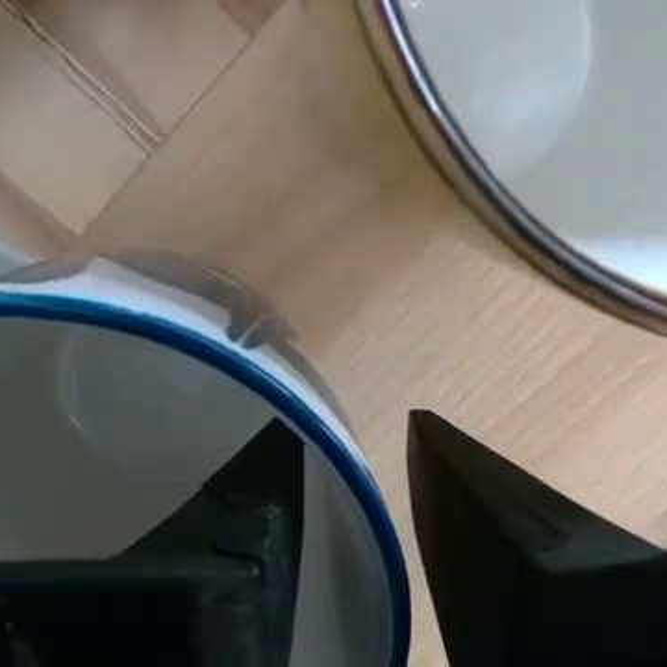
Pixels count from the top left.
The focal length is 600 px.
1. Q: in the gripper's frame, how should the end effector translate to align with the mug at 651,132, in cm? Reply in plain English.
8.7cm right and 5.0cm up.
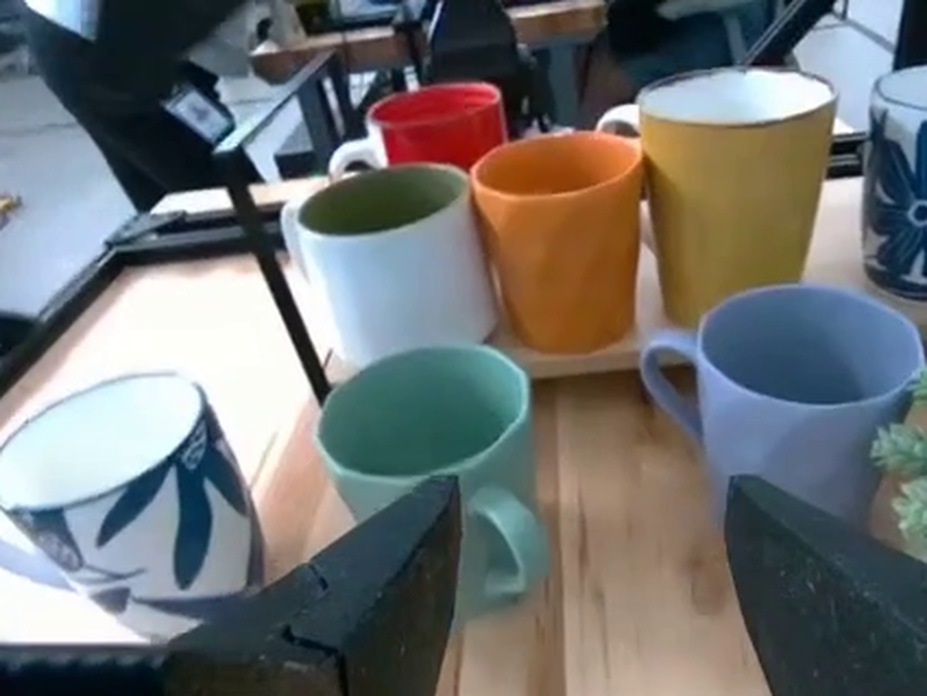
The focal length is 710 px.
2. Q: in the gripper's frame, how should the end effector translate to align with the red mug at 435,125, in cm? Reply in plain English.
7.7cm left and 5.8cm up.
